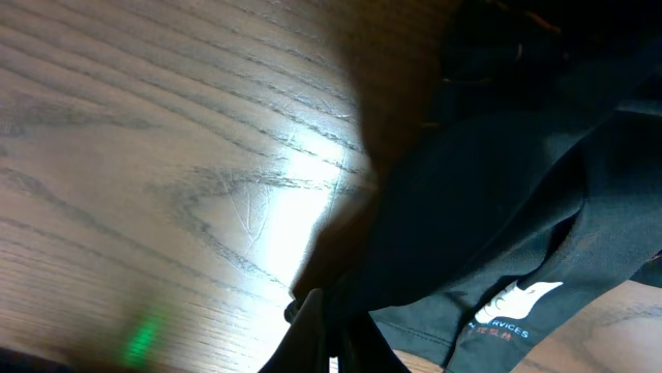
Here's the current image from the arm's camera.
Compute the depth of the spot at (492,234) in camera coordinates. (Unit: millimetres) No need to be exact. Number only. 119
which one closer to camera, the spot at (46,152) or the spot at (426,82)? spot at (426,82)
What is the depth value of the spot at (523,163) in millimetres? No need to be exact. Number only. 110
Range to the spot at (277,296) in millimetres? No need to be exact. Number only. 174
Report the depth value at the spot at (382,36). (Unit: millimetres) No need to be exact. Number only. 111
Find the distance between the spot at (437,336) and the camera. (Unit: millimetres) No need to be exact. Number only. 171
